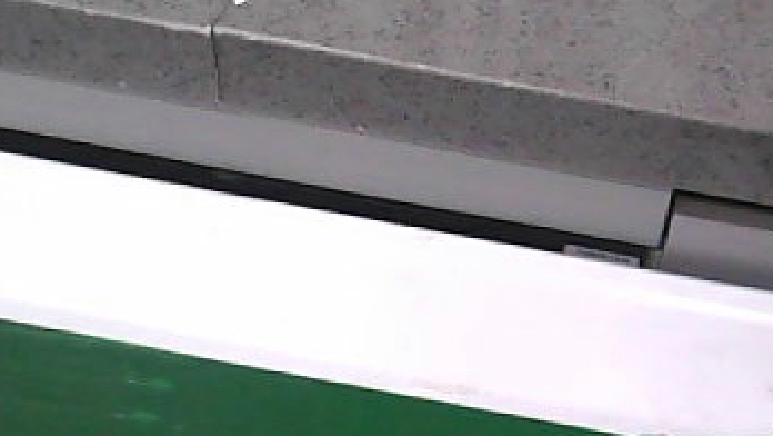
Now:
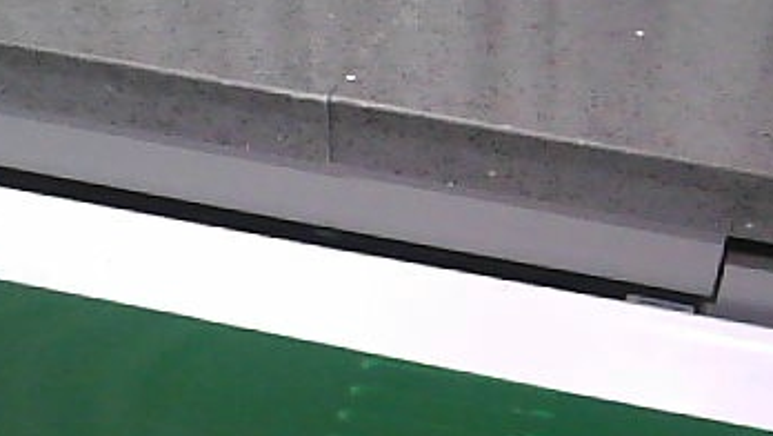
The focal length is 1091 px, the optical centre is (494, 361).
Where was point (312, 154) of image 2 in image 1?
[198, 93]
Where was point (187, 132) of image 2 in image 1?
[52, 67]
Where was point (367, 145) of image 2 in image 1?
[261, 84]
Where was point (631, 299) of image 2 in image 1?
[568, 250]
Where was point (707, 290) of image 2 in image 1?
[654, 240]
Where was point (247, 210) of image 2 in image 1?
[133, 151]
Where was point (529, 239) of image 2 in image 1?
[453, 186]
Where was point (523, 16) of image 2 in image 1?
out of view
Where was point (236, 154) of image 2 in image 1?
[113, 91]
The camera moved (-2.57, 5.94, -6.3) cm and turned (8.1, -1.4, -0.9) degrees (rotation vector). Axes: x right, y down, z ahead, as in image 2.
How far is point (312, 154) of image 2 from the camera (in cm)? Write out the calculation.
Match in image 1: (198, 93)
Lens distortion: small
With the camera's turn undone = (198, 93) rotated by (-8.1, 1.4, 0.9) degrees = (236, 249)
Shift in y = 249 - 154 = 95 px
Pixels from centre = 249 - 361 = -112 px
Depth = (focal length * move down - pixels from centre * move ahead) / shift = (1091 * 5.94 - (-112) * (-6.3)) / 95 = (6480.54 - 705.6) / 95 = 5774.94 / 95 = 60.8 cm
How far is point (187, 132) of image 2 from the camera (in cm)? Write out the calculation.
Match in image 1: (52, 67)
Lens distortion: small
With the camera's turn undone = (52, 67) rotated by (-8.1, 1.4, 0.9) degrees = (98, 223)
Shift in y = 223 - 132 = 91 px
Pixels from centre = 223 - 361 = -138 px
Depth = (focal length * move down - pixels from centre * move ahead) / shift = (1091 * 5.94 - (-138) * (-6.3)) / 91 = (6480.54 - 869.4) / 91 = 5611.14 / 91 = 61.7 cm
